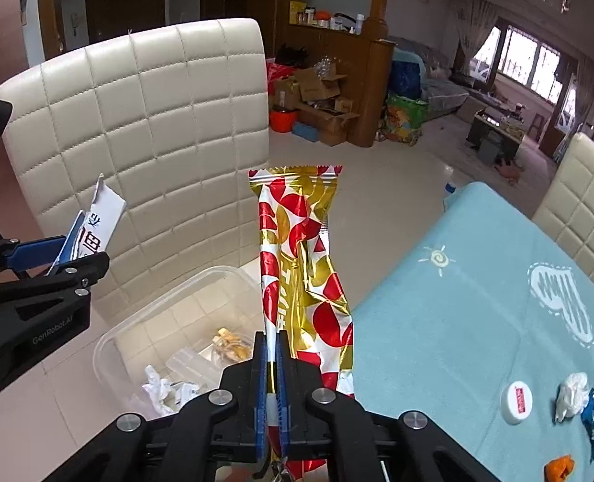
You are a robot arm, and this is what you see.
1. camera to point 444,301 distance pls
26.1 cm
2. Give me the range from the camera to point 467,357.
21.8 cm
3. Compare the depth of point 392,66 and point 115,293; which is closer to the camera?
point 115,293
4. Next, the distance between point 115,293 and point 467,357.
51.2 cm
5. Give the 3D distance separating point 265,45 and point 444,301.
253.7 cm
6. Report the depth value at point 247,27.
34.9 cm
